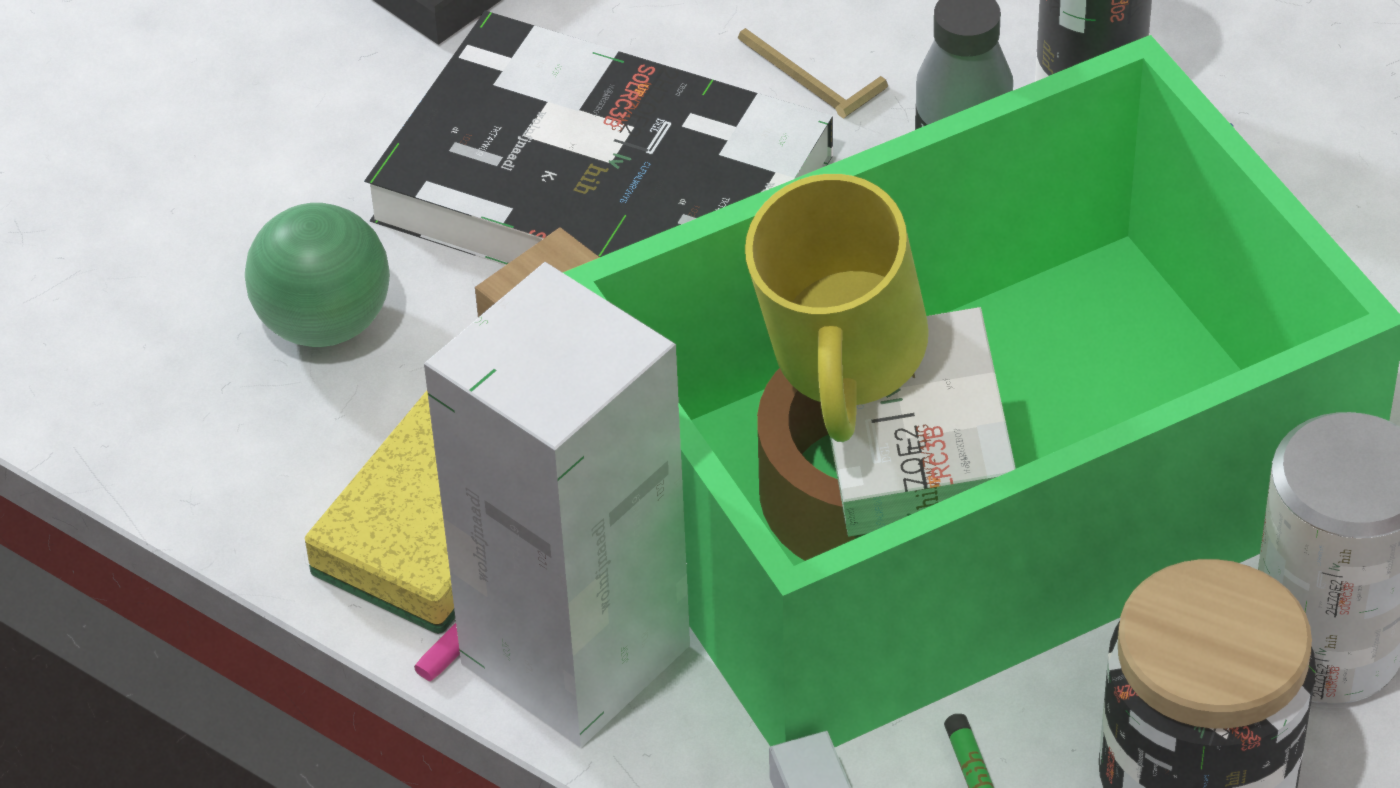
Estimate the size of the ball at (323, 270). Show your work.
True size: about 6.5 cm
Edge pixels: (252, 306), (380, 242)
Apparent size = sqrt((380 - 252)^2 + (306 - 242)^2) = 143 px
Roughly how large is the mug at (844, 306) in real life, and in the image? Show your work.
True size: about 10.2 cm
Edge pixels: (805, 178), (874, 400)
Apparent size = sqrt((874 - 805)^2 + (400 - 178)^2) = 232 px
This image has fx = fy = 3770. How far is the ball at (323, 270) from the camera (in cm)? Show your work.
Distance = focal length * true size / apparent size = 3770 * 6.5 / 143 = 171.4 cm
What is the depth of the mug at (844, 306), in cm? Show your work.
Distance = focal length * true size / apparent size = 3770 * 10.2 / 232 = 165.8 cm
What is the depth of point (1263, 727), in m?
1.502
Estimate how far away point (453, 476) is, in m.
1.529
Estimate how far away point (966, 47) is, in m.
1.687
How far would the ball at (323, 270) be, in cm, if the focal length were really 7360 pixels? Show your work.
Distance = focal length * true size / apparent size = 7360 * 6.5 / 143 = 334.5 cm
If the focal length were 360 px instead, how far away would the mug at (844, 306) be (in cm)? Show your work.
Distance = focal length * true size / apparent size = 360 * 10.2 / 232 = 15.8 cm
